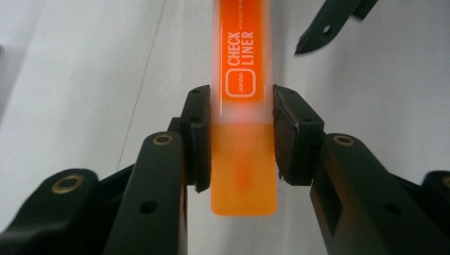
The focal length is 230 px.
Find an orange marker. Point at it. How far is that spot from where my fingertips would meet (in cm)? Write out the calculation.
Where the fingertips would meet: at (235, 117), depth ≈ 10.8 cm
Orange marker: at (242, 180), depth ≈ 8.5 cm
Ahead = object depth - fingertip depth = 8.5 - 10.8 = -2.3 cm
Right of the fingertips ≈ 0.2 cm
Down from the fingertips ≈ 2.4 cm
Straight-line distance = sqrt(ahead^2 + right^2 + down^2) = sqrt((-2.3)^2 + 0.2^2 + 2.4^2) = 3.3 cm
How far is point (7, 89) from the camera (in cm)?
16.8
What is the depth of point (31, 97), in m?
0.165
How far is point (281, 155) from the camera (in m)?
0.082
